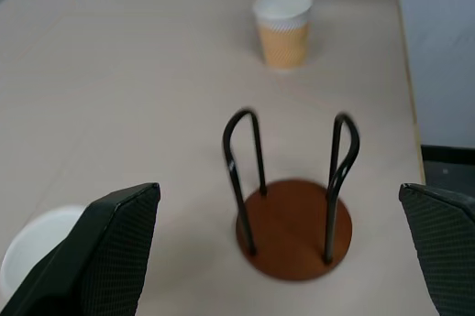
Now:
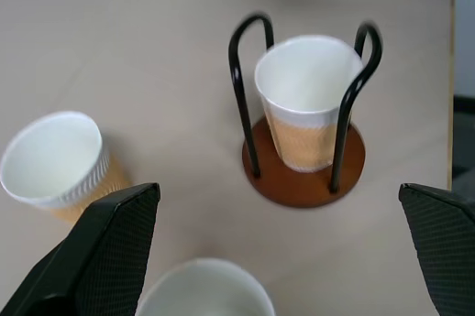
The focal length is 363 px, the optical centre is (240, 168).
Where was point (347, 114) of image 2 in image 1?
[335, 195]
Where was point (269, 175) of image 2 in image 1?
[264, 251]
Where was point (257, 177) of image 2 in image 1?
[253, 254]
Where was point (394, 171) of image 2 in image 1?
[380, 240]
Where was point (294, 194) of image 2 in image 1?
[290, 269]
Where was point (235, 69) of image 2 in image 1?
[229, 162]
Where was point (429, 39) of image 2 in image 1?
[394, 111]
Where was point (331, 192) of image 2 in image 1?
[325, 263]
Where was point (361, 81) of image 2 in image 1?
[346, 169]
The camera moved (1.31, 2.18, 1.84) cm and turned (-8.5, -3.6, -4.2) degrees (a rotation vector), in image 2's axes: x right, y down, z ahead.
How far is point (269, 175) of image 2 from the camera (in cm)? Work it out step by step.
Match in image 1: (264, 251)
Lens distortion: small
Corrected for the turn = (264, 251) rotated by (8.5, 3.6, 4.2) degrees = (282, 198)
Parallax in y = 198 − 175 = 23 px
Pixels from centre = 198 − 168 = 30 px
Depth = (focal length × move down − pixels from centre × move ahead) / parallax = (363 × 2.18 − 30 × 1.84) / 23 = (791.34 − 55.2) / 23 = 736.14 / 23 = 32.0 cm
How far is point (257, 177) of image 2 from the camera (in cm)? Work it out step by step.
Match in image 1: (253, 254)
Lens distortion: small
Corrected for the turn = (253, 254) rotated by (8.5, 3.6, 4.2) degrees = (271, 200)
Parallax in y = 200 − 177 = 23 px
Pixels from centre = 200 − 168 = 32 px
Depth = (focal length × move down − pixels from centre × move ahead) / parallax = (363 × 2.18 − 32 × 1.84) / 23 = (791.34 − 58.88) / 23 = 732.46 / 23 = 31.8 cm
